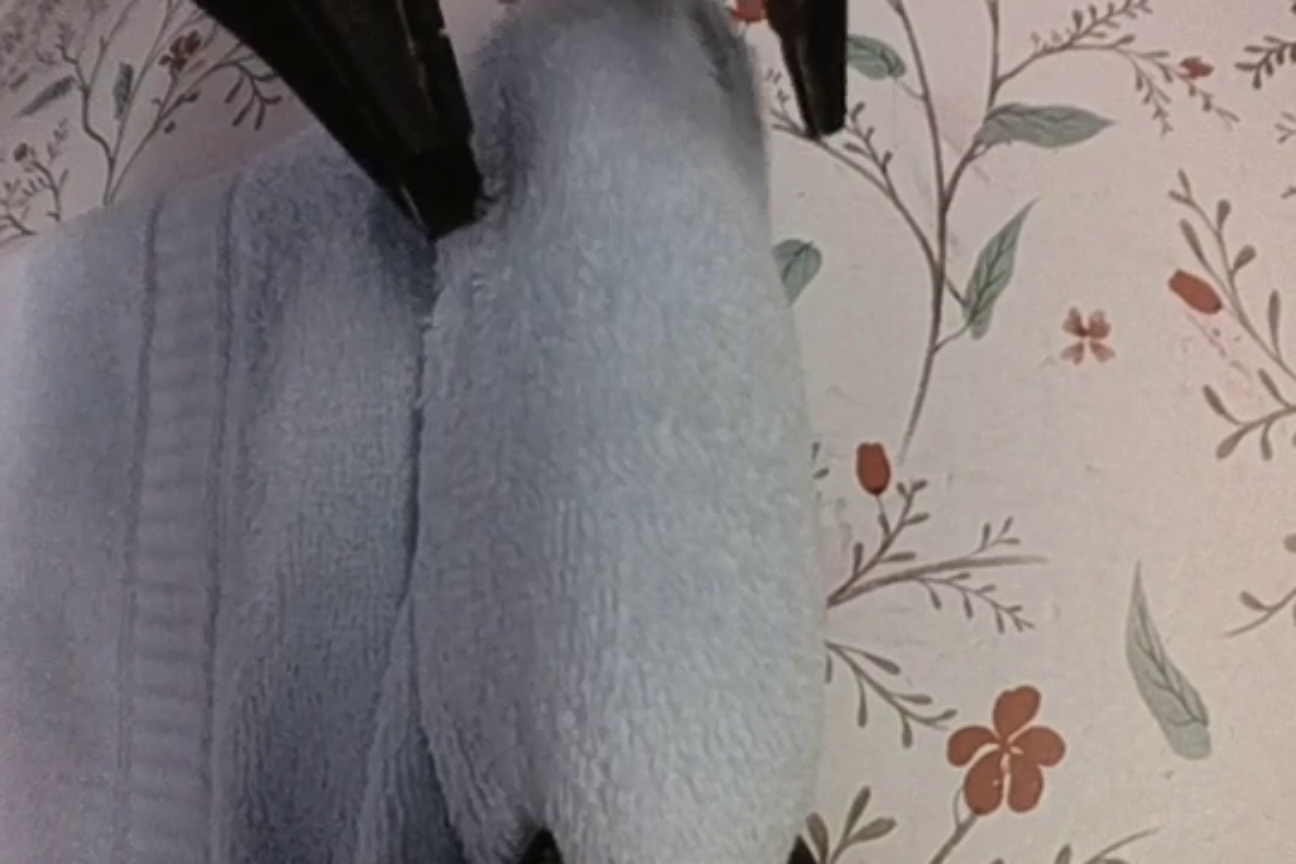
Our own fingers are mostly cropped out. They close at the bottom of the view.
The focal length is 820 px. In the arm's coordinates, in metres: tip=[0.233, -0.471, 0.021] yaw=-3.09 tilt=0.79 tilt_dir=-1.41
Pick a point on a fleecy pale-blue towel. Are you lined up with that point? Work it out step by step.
Fleecy pale-blue towel: at (282, 651)
Going straight down, the gripper lands at: (670, 862)
Offset right in the image ≈ -0.061 m
Offset up in the image ≈ 0.026 m
Image right, in the arm's axes = (cos(yaw), sin(yaw)) = (cos(-3.09), sin(-3.09)) = (-0.999, -0.052)
Image up, in the arm's axes = (-sin(yaw), cos(yaw)) = (0.052, -0.999)
Move = offset right · image right + offset up · image up = -0.061 · (-0.999, -0.052) + 0.026 · (0.052, -0.999) = (0.062, -0.023) m
Goal = tip + move = (0.233, -0.471) + (0.062, -0.023) = (0.295, -0.494) m
Length of the move = √(0.062² + (-0.023)²) = 0.066 m
Lined up (within 0.02 m)? 0.066 ≥ 0.02, so no
